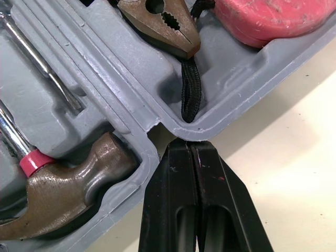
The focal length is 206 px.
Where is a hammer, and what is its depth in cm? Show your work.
Position in the image: (68, 194)
Edge pixels: (23, 171), (134, 171)
Size in the image = 134 - 23 = 111 px
Physical size ≈ 5.2 cm
Depth = focal length × physical size / size in the image = 206 × 5.2 / 111 = 9.7 cm
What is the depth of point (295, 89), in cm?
9.5
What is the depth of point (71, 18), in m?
0.099
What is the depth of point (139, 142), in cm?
8.6
